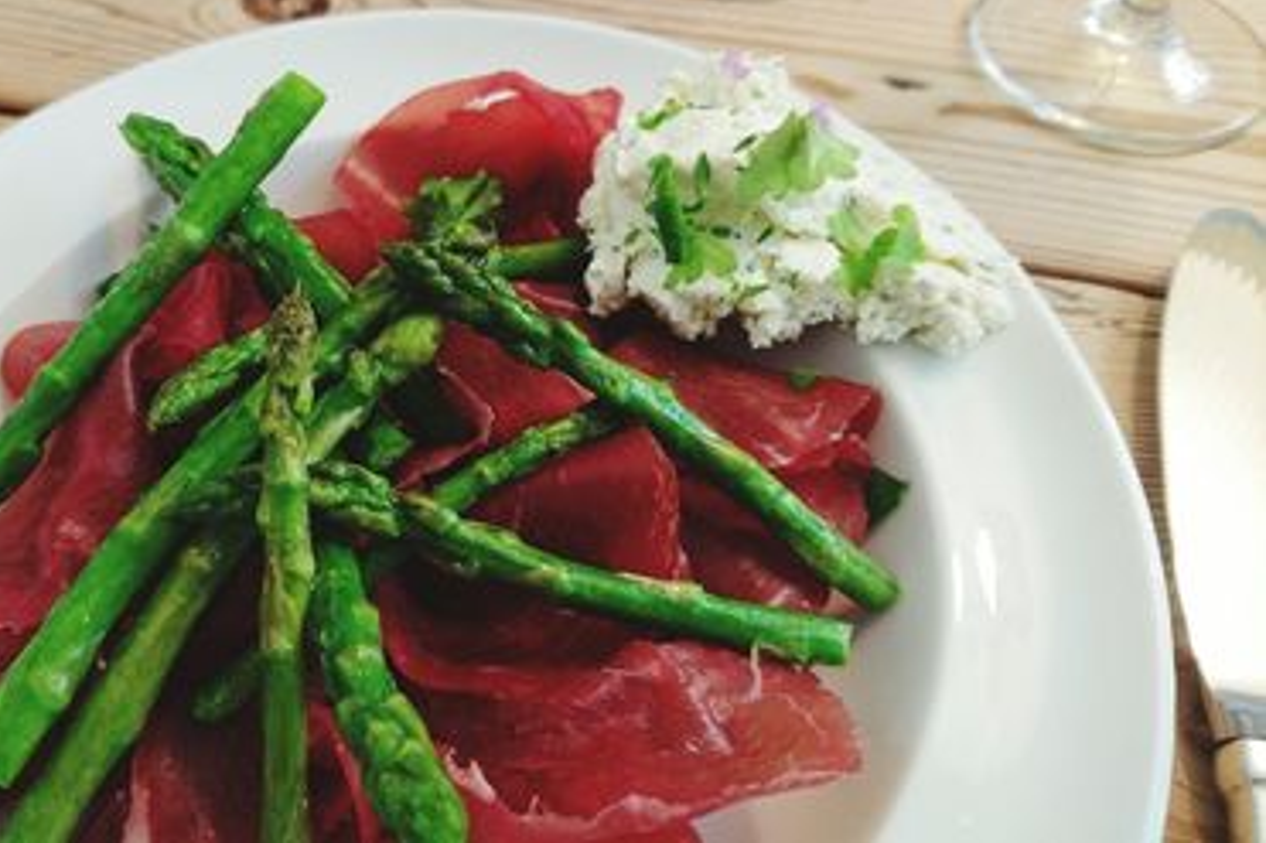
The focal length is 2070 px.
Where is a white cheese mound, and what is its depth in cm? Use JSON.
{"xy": [783, 226], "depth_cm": 37.5}
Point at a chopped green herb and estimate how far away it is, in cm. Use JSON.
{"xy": [684, 223], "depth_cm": 37.4}
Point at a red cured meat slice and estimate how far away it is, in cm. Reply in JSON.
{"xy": [69, 479], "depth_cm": 36.3}
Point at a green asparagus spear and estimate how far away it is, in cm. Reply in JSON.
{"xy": [76, 370], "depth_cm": 36.8}
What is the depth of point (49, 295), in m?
0.40
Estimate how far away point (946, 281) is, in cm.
37.6
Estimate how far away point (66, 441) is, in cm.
37.0
